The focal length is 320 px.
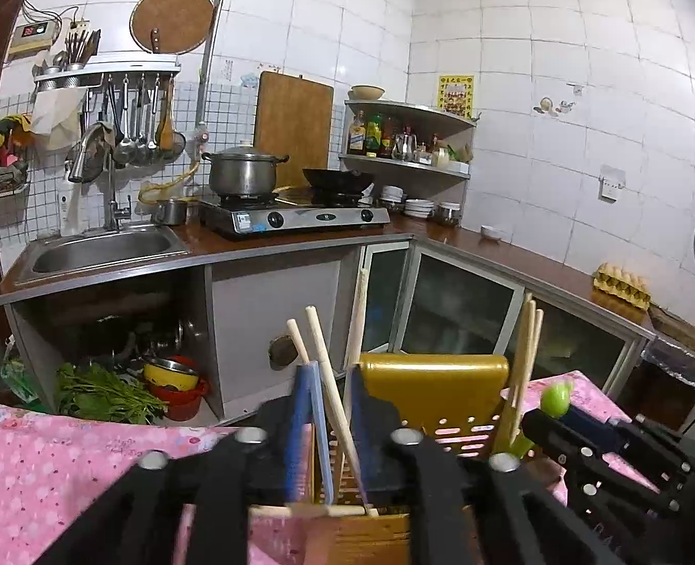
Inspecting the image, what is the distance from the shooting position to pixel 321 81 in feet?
4.68

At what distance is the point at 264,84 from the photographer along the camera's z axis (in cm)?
122.2

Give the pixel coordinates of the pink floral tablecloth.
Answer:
(18, 485)

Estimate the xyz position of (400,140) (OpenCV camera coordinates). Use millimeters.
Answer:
(284, -747, 1549)

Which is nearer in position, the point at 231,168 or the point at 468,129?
the point at 231,168

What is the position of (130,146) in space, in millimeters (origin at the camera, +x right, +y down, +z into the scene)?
(-736, -484, 842)

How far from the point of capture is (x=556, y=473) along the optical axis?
136 millimetres

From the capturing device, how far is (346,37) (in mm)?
1409

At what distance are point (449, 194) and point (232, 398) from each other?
5.175ft

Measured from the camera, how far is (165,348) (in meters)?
1.10

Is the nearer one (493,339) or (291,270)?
(291,270)

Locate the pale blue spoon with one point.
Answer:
(320,423)

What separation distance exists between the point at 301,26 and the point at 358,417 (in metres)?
1.76

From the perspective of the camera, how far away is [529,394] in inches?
15.94

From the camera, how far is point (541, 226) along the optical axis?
4.717ft

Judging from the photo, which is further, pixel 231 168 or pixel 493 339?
pixel 493 339

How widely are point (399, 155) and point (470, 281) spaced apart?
77.3 centimetres

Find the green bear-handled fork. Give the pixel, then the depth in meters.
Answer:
(555, 400), 0.145 meters

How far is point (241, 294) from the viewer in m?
0.95

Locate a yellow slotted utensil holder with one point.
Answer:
[431, 382]

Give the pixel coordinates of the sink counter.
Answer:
[101, 258]

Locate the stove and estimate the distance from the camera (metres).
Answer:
(292, 216), 1.014 metres

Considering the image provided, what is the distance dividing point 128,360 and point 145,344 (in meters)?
0.13
